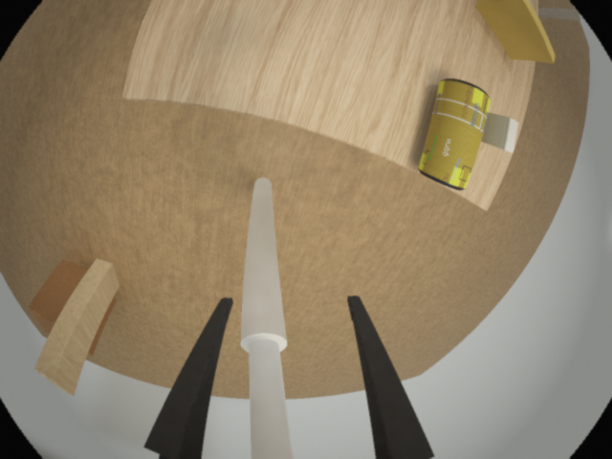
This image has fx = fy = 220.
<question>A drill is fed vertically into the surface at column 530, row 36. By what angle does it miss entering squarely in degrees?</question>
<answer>90</answer>
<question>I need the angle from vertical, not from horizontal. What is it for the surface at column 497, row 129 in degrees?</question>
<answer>0</answer>
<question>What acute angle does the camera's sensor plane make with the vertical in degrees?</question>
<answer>57</answer>
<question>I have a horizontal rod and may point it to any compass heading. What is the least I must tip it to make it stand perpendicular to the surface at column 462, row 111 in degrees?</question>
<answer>46</answer>
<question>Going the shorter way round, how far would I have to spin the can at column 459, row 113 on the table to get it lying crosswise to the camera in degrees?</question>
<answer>80</answer>
